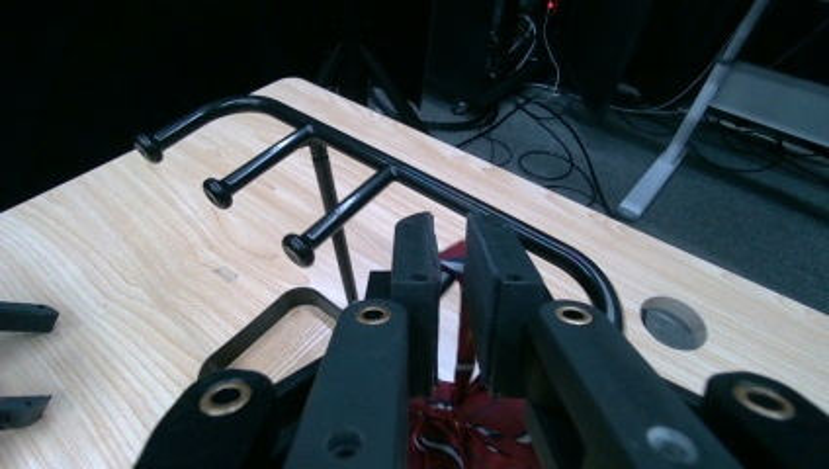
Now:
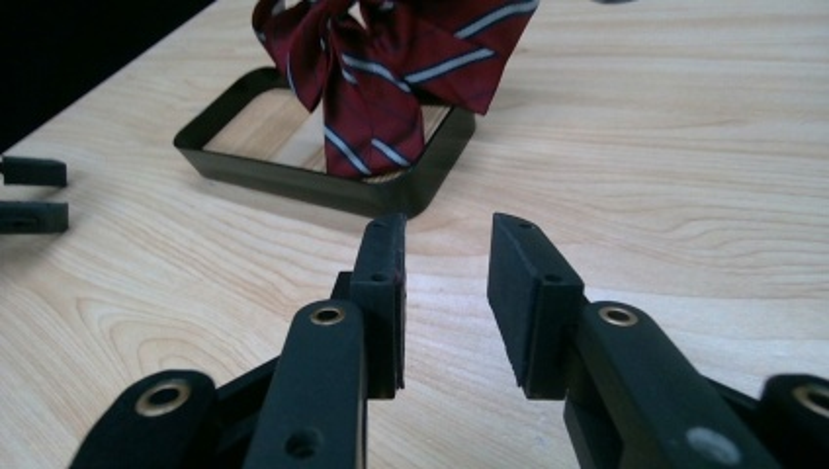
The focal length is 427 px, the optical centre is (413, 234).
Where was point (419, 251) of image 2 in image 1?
out of view
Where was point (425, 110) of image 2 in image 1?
hidden
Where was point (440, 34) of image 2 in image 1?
out of view
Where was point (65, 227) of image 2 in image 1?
[37, 418]
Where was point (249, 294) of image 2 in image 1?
out of view
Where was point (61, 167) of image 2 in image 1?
[53, 315]
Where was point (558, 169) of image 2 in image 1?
out of view
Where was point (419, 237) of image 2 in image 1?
out of view
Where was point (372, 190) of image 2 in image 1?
out of view
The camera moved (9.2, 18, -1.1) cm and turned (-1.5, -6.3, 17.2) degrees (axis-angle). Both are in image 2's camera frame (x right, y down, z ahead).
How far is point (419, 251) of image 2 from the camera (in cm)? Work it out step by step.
Same point in image 1: out of view, so can't triangulate
Depth by eye ~ 21.1 cm
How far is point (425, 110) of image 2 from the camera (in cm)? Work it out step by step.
Same point in image 1: hidden, so can't triangulate
Depth by eye ~ 27.0 cm
